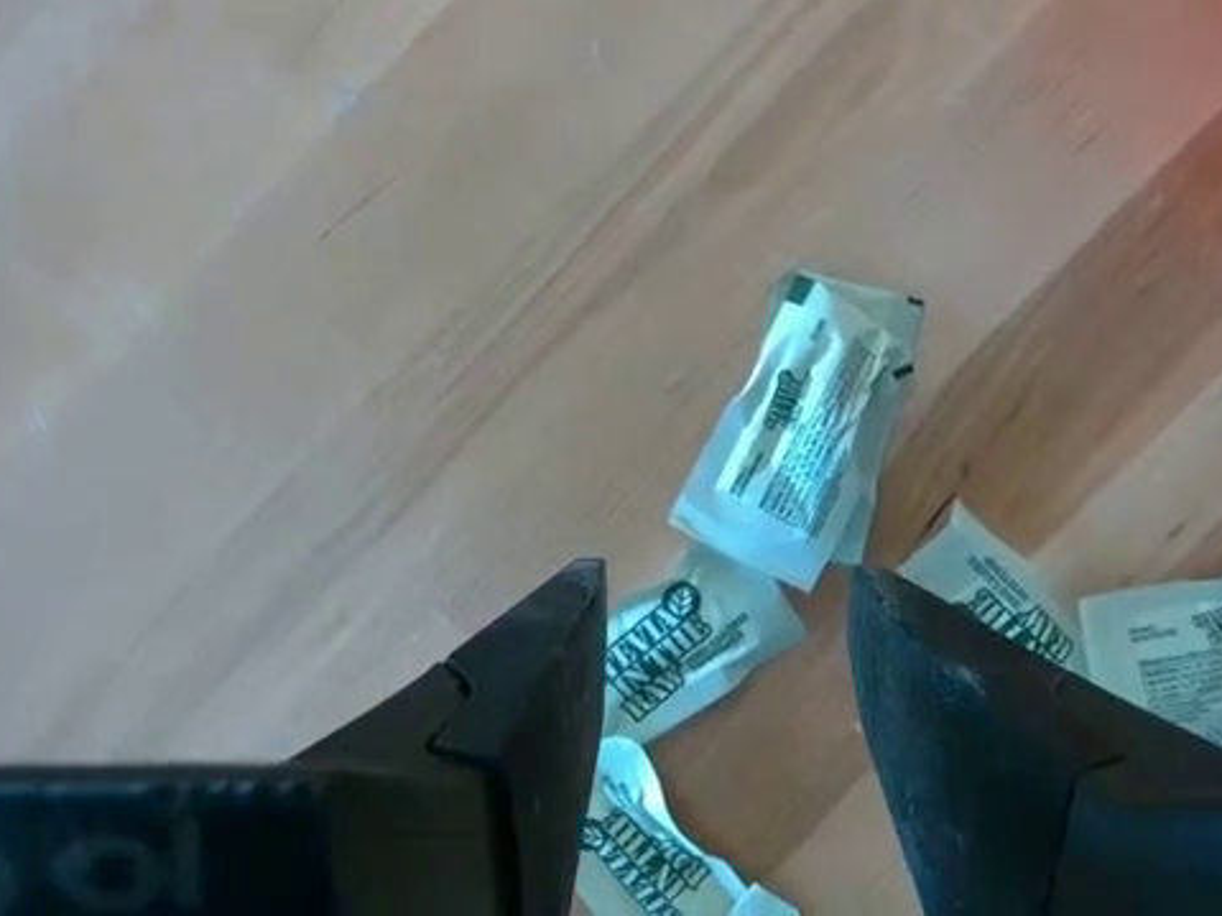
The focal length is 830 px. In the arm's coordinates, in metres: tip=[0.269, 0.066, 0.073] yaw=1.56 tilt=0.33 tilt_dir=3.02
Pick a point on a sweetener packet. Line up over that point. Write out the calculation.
Sweetener packet: at (1200, 646)
Going straight down, the gripper lands at: (700, 546)
Offset right in the image ≈ 0.112 m
Offset up in the image ≈ -0.023 m
Image right, in the arm's axes = (cos(yaw), sin(yaw)) = (cos(1.56), sin(1.56)) = (0.011, 1.000)
Image up, in the arm's axes = (-sin(yaw), cos(yaw)) = (-1.000, 0.011)
Move = offset right · image right + offset up · image up = 0.112 · (0.011, 1.000) + (-0.023) · (-1.000, 0.011) = (0.024, 0.112) m
Target = tip + move = (0.269, 0.066) + (0.024, 0.112) = (0.293, 0.178) m
Distance to move = √(0.024² + 0.112²) = 0.115 m
Lined up before the move (within 0.02 m)? 0.115 ≥ 0.02, so no
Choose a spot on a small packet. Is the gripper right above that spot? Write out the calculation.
Small packet: at (700, 626)
Going straight down, the gripper lands at: (700, 546)
Offset right in the image ≈ 0.001 m
Offset up in the image ≈ -0.018 m
Image right, in the arm's axes = (cos(yaw), sin(yaw)) = (cos(1.56), sin(1.56)) = (0.011, 1.000)
Image up, in the arm's axes = (-sin(yaw), cos(yaw)) = (-1.000, 0.011)
Move = offset right · image right + offset up · image up = 0.001 · (0.011, 1.000) + (-0.018) · (-1.000, 0.011) = (0.018, 0.001) m
Target = tip + move = (0.269, 0.066) + (0.018, 0.001) = (0.287, 0.067) m
Distance to move = √(0.018² + 0.001²) = 0.018 m
Lined up (within 0.02 m)? 0.018 < 0.02, so yes
